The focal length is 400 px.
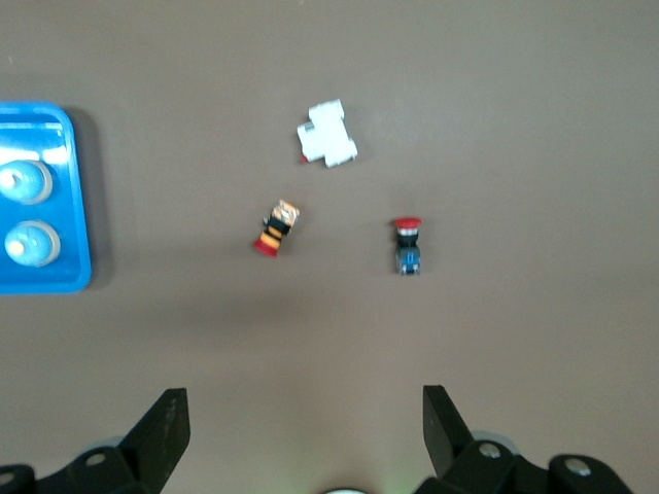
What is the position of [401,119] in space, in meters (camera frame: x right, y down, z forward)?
(0.096, -0.180, 0.555)

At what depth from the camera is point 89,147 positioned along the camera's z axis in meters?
0.563

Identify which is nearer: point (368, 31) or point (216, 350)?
point (368, 31)

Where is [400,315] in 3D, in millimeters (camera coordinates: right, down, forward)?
(104, 102, 609)

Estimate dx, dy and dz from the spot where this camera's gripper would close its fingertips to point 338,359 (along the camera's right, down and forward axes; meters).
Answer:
(0.021, 0.114, 0.459)

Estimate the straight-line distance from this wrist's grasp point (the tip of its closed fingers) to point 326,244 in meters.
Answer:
0.429

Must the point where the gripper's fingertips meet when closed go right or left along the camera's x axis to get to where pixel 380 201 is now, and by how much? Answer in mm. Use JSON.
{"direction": "right", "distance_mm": 81}

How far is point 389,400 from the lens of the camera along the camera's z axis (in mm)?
636

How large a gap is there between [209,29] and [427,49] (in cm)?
29.6

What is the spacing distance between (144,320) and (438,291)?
1.482 ft

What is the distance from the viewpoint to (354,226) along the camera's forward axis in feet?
1.913

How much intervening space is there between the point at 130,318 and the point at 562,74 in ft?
2.366

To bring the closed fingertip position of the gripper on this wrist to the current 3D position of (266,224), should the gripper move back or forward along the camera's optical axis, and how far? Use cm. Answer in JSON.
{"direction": "forward", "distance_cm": 39.3}

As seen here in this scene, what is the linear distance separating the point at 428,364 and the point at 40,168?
2.085ft

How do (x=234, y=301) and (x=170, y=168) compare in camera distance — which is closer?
(x=170, y=168)

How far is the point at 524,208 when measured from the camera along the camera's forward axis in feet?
1.896

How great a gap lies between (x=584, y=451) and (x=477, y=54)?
650 mm

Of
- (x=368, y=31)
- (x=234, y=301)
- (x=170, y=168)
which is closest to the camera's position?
(x=368, y=31)

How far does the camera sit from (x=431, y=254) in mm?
591

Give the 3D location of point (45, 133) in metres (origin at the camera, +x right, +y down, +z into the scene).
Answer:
(-0.403, -0.163, 0.556)

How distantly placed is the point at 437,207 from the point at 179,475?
0.608 metres

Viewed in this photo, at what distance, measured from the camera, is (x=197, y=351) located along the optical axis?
24.44 inches

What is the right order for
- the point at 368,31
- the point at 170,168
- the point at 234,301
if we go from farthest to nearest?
the point at 234,301
the point at 170,168
the point at 368,31

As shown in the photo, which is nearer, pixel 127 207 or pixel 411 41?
pixel 411 41

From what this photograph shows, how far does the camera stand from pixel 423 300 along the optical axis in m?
0.604

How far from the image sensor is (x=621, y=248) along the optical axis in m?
0.589

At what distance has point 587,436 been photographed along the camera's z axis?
64.8cm
